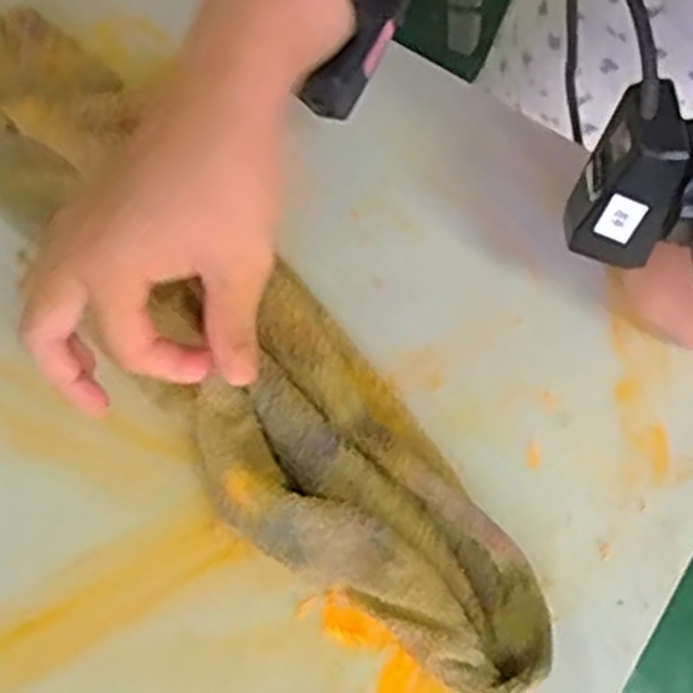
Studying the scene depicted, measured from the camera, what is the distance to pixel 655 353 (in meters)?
0.421

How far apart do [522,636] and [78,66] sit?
33.5cm

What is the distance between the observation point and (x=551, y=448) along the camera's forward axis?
0.410 m

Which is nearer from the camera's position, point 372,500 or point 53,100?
point 372,500

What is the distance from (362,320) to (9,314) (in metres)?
0.161

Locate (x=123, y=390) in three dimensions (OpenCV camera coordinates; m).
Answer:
(-0.096, 0.019, 0.416)

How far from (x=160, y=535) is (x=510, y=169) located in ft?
0.785

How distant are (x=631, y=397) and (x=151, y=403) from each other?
0.210 metres

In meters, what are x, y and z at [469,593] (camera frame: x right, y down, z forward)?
(0.050, 0.099, 0.382)

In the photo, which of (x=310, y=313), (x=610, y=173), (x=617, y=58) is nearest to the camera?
(x=610, y=173)

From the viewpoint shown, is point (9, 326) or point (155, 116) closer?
point (155, 116)

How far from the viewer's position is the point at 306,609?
0.392 metres

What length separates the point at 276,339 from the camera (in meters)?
0.413

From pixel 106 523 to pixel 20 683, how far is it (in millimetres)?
68

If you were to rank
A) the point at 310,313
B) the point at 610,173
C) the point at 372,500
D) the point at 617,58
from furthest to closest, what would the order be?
the point at 617,58 > the point at 310,313 > the point at 372,500 > the point at 610,173

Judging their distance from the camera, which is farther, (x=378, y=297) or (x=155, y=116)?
(x=378, y=297)

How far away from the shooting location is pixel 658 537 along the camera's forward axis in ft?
1.302

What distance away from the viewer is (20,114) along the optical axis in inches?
17.94

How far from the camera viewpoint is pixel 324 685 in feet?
1.259

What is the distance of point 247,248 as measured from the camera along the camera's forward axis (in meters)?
0.343

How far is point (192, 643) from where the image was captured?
0.391 m

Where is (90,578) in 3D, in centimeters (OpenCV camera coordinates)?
(-10.5, 9.6, 40.2)

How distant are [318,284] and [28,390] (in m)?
0.137
